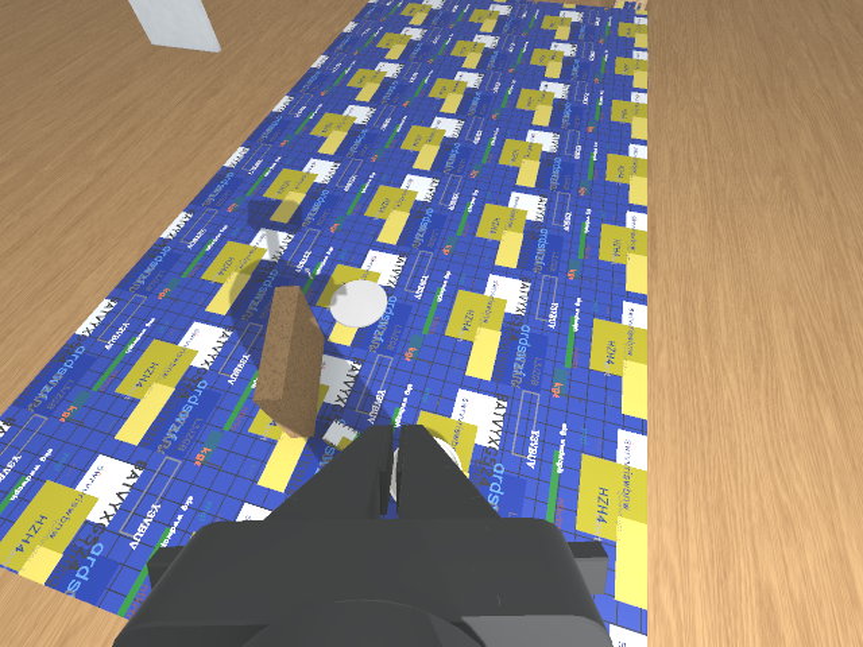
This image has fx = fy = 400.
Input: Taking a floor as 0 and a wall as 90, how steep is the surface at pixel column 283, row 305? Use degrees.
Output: 0
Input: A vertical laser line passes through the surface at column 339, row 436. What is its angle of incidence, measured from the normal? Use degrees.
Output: 1
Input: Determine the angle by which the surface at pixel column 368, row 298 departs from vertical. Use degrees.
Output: 90
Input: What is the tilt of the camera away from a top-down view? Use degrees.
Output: 33
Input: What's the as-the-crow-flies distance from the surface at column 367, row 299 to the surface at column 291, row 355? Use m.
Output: 0.193
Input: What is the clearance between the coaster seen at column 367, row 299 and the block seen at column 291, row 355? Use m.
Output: 0.031
